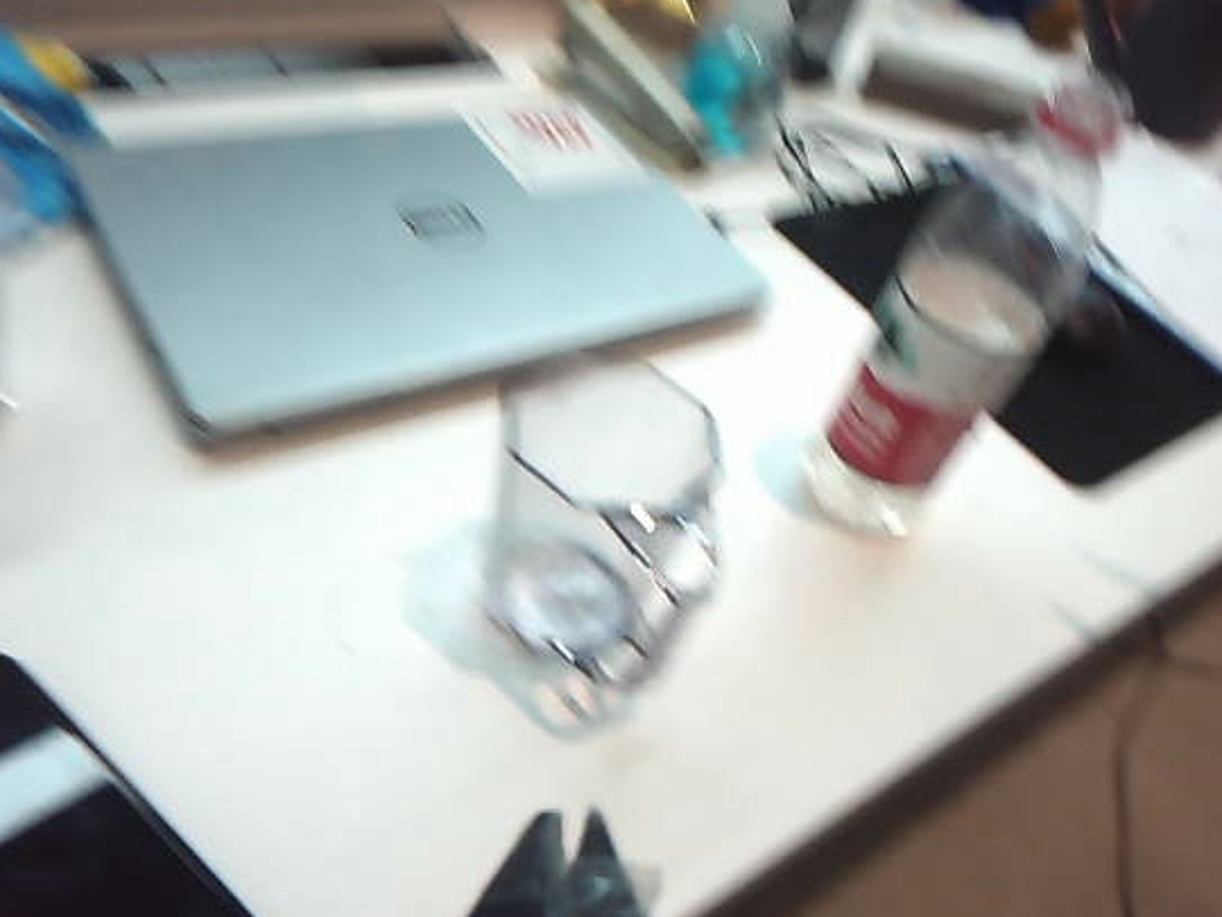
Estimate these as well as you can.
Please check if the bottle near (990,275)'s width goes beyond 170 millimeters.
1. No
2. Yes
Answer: 1
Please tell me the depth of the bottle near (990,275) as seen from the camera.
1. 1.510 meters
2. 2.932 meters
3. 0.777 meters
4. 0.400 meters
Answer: 4
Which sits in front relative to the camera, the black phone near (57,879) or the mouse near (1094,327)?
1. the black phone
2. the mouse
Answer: 1
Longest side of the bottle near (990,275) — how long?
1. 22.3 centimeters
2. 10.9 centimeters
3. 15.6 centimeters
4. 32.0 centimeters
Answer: 1
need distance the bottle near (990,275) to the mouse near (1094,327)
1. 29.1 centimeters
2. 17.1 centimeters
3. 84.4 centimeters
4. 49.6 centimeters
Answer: 1
